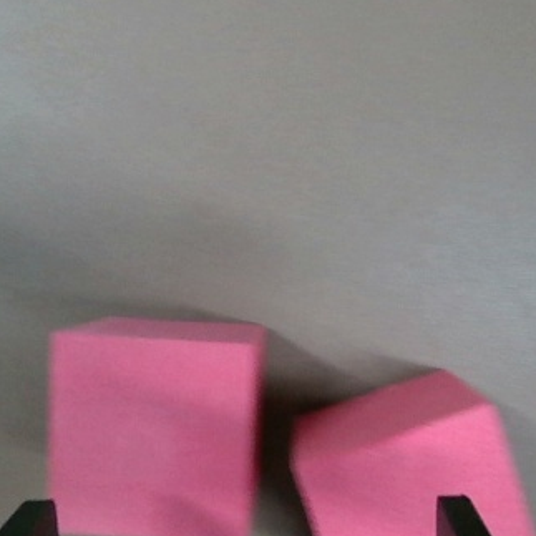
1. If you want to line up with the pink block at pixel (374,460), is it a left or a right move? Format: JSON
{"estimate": "right"}
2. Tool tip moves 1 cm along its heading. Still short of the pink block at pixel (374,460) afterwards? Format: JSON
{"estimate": true}
